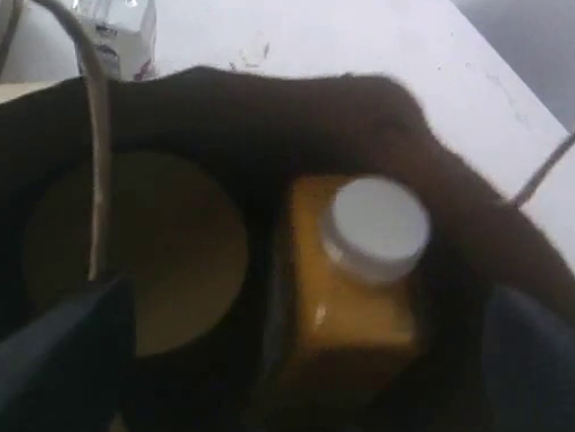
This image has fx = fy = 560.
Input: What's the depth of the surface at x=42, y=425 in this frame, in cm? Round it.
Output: 9
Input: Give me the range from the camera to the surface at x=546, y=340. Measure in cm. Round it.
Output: 10
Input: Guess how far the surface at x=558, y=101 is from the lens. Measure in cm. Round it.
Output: 61
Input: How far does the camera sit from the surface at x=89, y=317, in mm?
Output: 102
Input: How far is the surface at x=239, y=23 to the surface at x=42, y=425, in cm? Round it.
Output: 46
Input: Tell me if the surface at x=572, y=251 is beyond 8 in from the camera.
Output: yes
